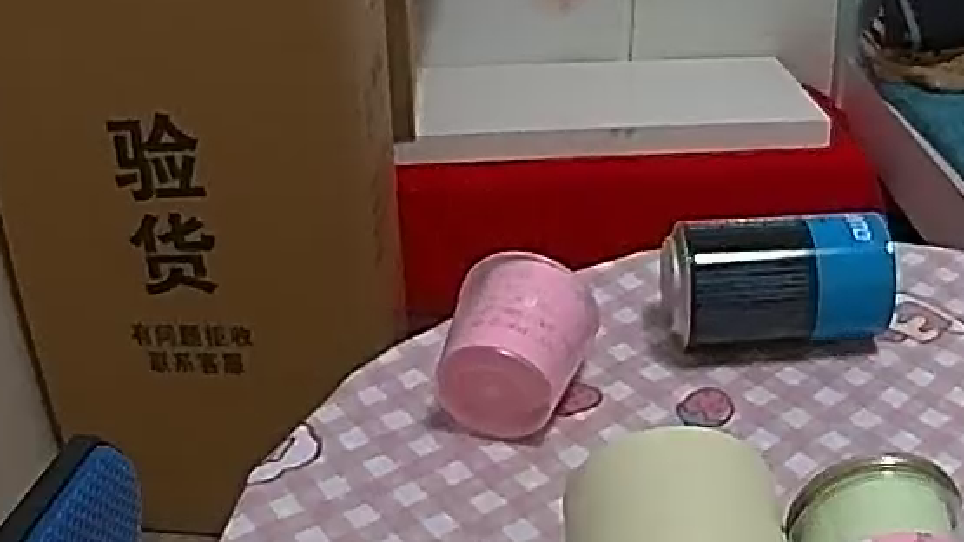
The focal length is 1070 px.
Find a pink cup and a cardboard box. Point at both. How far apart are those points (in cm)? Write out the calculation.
Pink cup: pixel (525, 322), depth ≈ 47.3 cm
Cardboard box: pixel (178, 39), depth ≈ 105.4 cm
Difference across the image ≈ 42.4 cm
Depth difference = 105.4 − 47.3 = 58.1 cm
Distance = √(difference across the image² + depth difference²) = √(42.4² + 58.1²) = 71.9 cm
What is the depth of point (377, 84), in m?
1.309
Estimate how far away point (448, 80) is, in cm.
178.2
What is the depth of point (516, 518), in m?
0.431
